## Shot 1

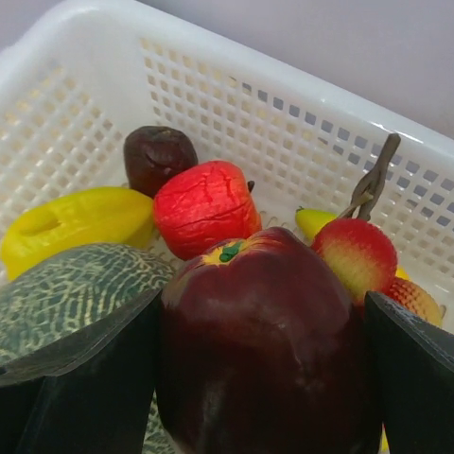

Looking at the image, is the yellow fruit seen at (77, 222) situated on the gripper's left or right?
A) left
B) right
A)
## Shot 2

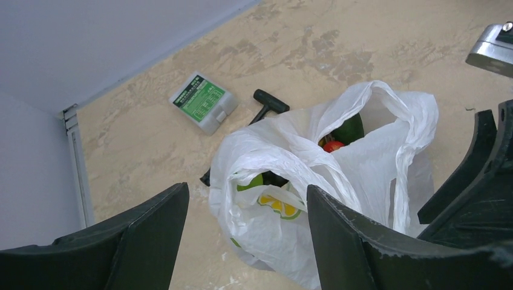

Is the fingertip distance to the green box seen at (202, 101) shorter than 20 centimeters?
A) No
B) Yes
A)
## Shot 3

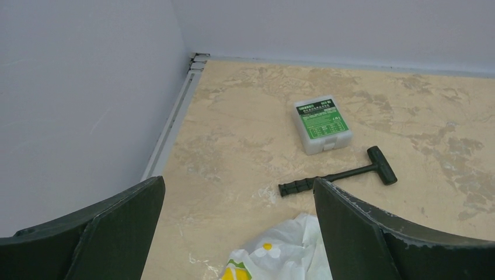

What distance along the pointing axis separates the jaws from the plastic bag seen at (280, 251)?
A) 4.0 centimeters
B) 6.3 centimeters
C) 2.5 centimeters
C)
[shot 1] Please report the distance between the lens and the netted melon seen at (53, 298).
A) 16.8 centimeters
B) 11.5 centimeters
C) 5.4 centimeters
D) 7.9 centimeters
A)
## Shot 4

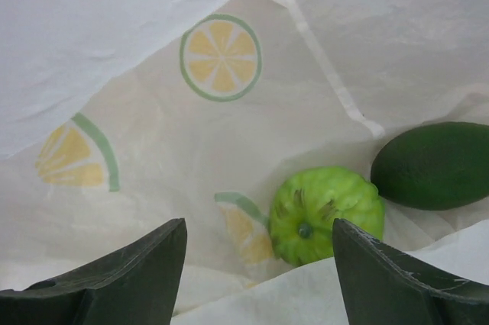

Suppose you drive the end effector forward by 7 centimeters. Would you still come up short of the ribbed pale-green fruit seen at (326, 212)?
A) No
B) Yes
A)
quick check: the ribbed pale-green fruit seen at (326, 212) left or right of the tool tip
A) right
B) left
A)
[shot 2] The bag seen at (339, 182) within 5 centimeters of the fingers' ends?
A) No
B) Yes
A)
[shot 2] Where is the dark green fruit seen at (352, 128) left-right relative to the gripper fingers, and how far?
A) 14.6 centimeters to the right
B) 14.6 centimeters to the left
A)
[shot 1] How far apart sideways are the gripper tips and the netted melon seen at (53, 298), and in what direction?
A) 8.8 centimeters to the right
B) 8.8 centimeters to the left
B)
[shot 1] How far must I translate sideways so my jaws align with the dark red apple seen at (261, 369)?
0.1 centimeters to the left
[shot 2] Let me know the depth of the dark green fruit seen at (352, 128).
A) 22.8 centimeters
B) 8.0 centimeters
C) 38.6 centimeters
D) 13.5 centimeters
C)
